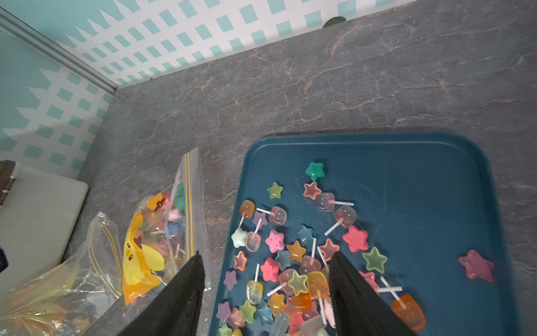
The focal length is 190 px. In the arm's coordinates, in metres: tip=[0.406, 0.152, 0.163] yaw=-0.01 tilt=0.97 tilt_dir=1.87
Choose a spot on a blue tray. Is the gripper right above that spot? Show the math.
Blue tray: at (414, 180)
Spot straight below the gripper: (317, 263)
Error right in the image ≈ 0.113 m
Error up in the image ≈ 0.078 m
Image right, in the arm's axes = (cos(yaw), sin(yaw)) = (cos(-0.01), sin(-0.01)) = (1.000, -0.010)
Image up, in the arm's axes = (-sin(yaw), cos(yaw)) = (0.010, 1.000)
Move = error right × image right + error up × image up = 0.113 × (1.000, -0.010) + 0.078 × (0.010, 1.000) = (0.114, 0.077) m
Target = tip + move = (0.406, 0.152) + (0.114, 0.077) = (0.520, 0.229) m
Distance to move = √(0.114² + 0.077²) = 0.138 m
Lined up (within 0.02 m)? 0.138 ≥ 0.02, so no
